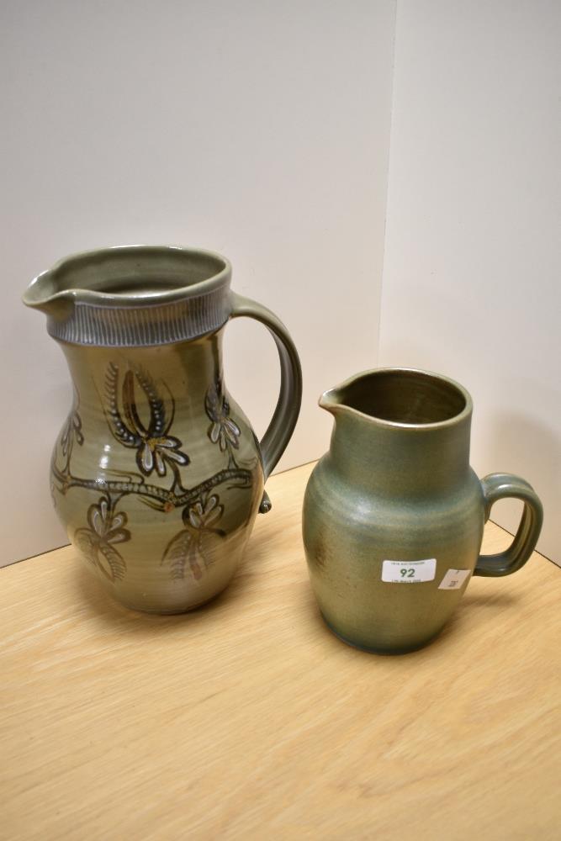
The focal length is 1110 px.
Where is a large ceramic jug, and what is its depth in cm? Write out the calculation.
Location: (157, 422)
Edge pixels: (140, 245), (177, 611)
Apparent size = √((177 - 140)² + (611 - 245)²) = 368 px
Real size ≈ 26.2 cm
Distance from the camera = focal length × real size / apparent size = 1110 × 26.2 / 368 = 79.0 cm
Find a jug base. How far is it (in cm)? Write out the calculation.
Location: (378, 648)
Edge pixels: (331, 632), (431, 642)
Apparent size = √((431 - 331)² + (642 - 632)²) = 100 px
Real size ≈ 7.5 cm
Distance from the camera = focal length × real size / apparent size = 1110 × 7.5 / 100 = 83.2 cm
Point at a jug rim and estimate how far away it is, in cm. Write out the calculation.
Location: (133, 295)
Edge pixels: (29, 285), (230, 267)
Apparent size = √((230 - 29)² + (285 - 267)²) = 202 px
Real size ≈ 14.5 cm
Distance from the camera = focal length × real size / apparent size = 1110 × 14.5 / 202 = 79.7 cm
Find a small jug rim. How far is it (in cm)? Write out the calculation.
Location: (388, 423)
Edge pixels: (321, 394), (471, 401)
Apparent size = √((471 - 321)² + (401 - 394)²) = 150 px
Real size ≈ 10.5 cm
Distance from the camera = focal length × real size / apparent size = 1110 × 10.5 / 150 = 77.7 cm
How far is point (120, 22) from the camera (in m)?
0.819
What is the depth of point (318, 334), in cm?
102.9
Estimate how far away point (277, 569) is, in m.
0.923
